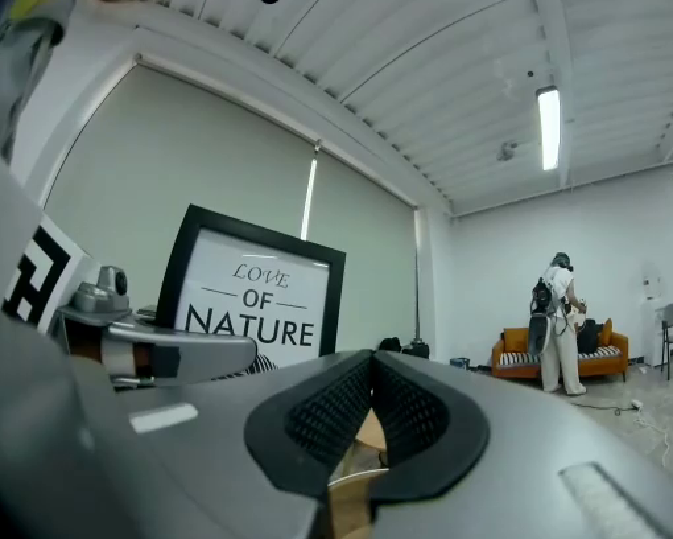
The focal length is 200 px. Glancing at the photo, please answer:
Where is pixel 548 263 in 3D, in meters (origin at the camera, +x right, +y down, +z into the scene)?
(2.962, -0.030, 1.873)

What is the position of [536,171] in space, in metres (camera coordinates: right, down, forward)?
(2.745, -1.369, 1.736)

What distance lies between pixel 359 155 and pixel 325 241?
1002 millimetres

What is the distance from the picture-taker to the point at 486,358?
95.04 inches

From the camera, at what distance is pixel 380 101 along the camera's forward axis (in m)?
1.451

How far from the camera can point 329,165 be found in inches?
71.05

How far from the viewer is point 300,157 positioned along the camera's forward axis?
1.619 meters

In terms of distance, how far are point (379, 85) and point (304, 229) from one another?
1412mm

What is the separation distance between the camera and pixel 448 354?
2.454 meters

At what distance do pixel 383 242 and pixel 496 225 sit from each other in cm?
211.7

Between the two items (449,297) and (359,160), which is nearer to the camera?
(359,160)

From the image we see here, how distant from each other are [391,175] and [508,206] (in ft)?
7.021

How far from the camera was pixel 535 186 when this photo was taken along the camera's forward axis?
1970 millimetres

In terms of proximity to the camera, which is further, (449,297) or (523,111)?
(449,297)

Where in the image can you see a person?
(557, 340)

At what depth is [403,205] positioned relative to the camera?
2555mm

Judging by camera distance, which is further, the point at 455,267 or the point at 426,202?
the point at 455,267

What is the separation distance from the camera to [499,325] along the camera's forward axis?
2342 millimetres
